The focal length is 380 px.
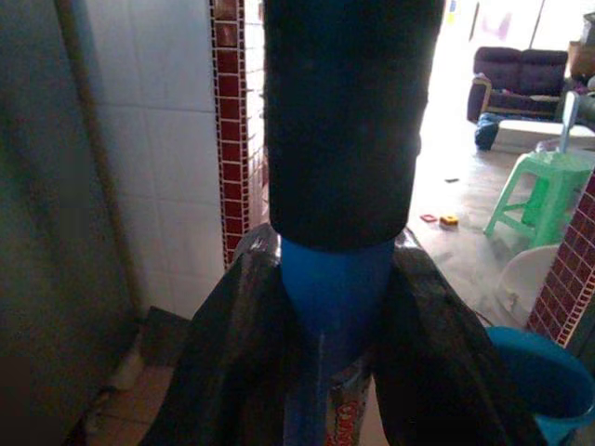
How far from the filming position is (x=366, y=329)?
0.070m

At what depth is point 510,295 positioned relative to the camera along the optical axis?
126.6 cm

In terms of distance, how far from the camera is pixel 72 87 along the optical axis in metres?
0.770

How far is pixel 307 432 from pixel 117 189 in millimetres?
973

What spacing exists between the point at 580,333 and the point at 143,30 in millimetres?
1236

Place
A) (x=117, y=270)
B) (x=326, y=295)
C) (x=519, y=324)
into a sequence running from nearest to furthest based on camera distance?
(x=326, y=295) < (x=117, y=270) < (x=519, y=324)

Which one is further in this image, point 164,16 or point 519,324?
point 519,324

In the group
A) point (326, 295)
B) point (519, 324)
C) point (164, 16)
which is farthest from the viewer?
point (519, 324)

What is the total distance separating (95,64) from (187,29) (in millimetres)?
233

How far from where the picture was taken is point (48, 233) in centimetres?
71.7

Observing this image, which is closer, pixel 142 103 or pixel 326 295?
pixel 326 295

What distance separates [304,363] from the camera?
0.241ft

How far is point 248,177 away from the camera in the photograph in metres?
0.885

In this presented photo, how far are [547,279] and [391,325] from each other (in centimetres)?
118.7

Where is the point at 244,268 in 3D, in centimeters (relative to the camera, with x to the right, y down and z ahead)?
(-1.0, 0.9, 6.8)

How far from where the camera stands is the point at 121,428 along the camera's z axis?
2.838ft

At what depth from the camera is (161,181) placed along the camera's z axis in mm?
912

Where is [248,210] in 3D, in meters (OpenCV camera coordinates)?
(-0.122, -0.022, 0.911)

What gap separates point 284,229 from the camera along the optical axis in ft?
0.208

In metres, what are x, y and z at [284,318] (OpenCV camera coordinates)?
(-0.002, 0.017, 0.064)

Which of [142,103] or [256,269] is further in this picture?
[142,103]

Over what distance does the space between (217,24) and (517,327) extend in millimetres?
1221

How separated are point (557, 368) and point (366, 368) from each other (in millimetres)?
1011
